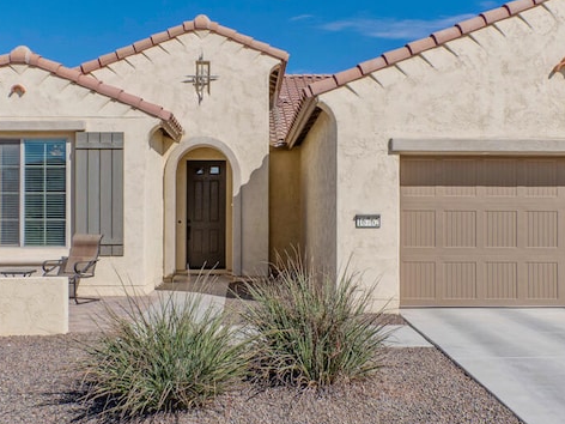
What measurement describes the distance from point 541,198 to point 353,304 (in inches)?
183

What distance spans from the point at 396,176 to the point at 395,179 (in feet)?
0.13

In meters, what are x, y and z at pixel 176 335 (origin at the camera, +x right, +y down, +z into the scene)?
(-0.82, 0.96, 4.95)

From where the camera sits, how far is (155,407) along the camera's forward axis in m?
4.75

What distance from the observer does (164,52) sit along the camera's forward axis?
13573mm

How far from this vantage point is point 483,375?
5.88 metres

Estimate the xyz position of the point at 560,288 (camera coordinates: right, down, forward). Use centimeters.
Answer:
(423, 115, 945)

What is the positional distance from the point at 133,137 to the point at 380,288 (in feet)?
15.9

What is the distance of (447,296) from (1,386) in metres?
6.28

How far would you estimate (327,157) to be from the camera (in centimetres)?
1004

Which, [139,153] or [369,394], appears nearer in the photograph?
[369,394]

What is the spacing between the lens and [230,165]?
1342 centimetres

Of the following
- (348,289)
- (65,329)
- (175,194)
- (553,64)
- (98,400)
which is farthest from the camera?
(175,194)

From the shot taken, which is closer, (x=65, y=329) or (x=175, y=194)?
(x=65, y=329)

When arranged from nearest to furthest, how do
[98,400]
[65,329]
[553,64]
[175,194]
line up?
[98,400], [65,329], [553,64], [175,194]

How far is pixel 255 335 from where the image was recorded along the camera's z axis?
18.1 ft

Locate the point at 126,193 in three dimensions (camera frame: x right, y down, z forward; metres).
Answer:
(-2.61, -0.31, 10.72)

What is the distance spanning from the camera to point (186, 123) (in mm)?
13453

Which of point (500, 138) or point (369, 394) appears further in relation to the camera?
point (500, 138)

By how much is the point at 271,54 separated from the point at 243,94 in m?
1.03

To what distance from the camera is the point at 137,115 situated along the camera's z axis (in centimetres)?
1083

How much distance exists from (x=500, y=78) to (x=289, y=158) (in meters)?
5.91

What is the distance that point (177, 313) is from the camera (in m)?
5.37
